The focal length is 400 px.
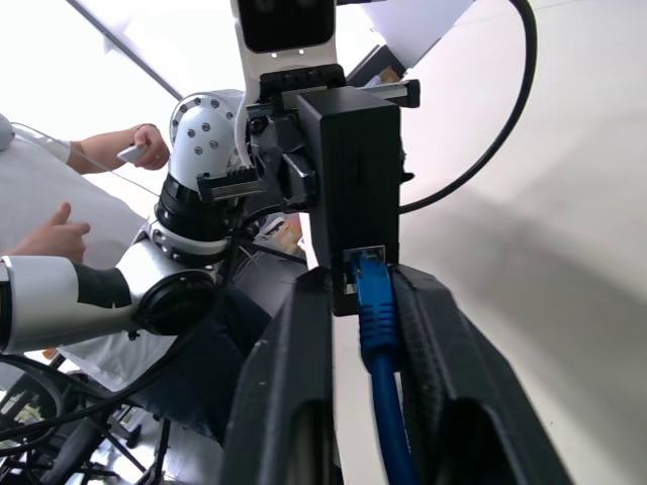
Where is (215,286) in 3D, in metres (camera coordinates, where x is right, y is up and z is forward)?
(-0.080, -0.034, 0.313)

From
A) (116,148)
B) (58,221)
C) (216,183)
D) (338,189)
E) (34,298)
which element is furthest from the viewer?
(116,148)

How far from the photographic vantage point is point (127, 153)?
0.891 metres

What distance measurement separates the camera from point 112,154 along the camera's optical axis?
91.3 cm

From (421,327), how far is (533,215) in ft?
0.732

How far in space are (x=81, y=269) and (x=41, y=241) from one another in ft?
1.365

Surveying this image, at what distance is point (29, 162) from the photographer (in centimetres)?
83.1

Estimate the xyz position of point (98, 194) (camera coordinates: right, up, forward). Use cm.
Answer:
(-48.1, 10.6, 87.1)

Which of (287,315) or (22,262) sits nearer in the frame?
(287,315)

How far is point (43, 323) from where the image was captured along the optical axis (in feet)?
0.802

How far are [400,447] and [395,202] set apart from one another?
0.057 m

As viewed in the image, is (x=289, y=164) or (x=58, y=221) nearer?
(x=289, y=164)

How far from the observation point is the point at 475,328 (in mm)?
73

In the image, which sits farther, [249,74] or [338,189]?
[249,74]

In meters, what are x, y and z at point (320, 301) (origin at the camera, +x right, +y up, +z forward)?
(0.001, -0.011, 0.078)

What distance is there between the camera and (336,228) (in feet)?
0.335

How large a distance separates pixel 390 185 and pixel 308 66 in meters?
0.101

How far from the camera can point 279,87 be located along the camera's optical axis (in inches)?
6.55

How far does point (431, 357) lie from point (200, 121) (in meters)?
0.242

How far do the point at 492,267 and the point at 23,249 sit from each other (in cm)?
63.2

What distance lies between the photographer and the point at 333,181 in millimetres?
97

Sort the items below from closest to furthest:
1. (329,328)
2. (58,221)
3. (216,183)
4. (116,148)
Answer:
(329,328), (216,183), (58,221), (116,148)

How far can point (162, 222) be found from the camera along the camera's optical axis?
11.41 inches
